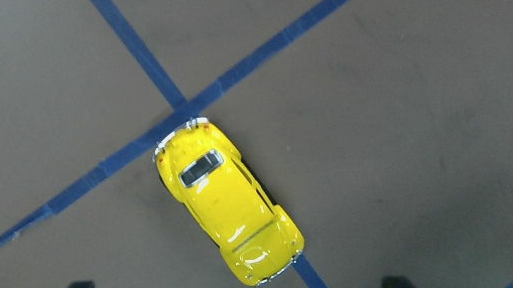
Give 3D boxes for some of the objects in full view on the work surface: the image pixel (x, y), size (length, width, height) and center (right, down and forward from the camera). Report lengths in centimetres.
- yellow toy car: [197, 162], [10.4, 4.6, 3.5], [-1.7, 3.5, 27.9] cm

